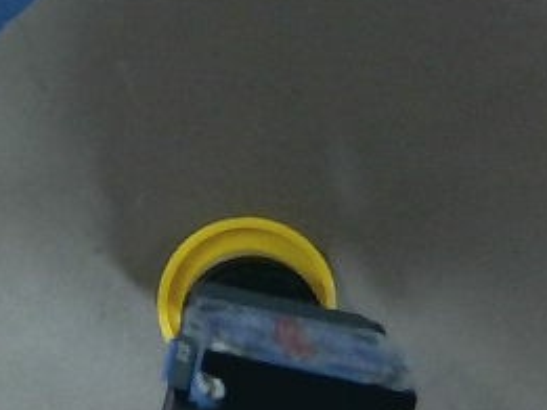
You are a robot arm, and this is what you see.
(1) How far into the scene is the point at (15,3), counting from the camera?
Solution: Around 196 millimeters.
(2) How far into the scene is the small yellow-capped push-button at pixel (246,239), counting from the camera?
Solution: Around 205 millimeters.
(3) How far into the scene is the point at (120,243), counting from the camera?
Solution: Around 211 millimeters.
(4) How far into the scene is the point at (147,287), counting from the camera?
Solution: Around 214 millimeters.
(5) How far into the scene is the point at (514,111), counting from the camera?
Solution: Around 209 millimeters.
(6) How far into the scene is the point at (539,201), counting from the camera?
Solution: Around 214 millimeters.
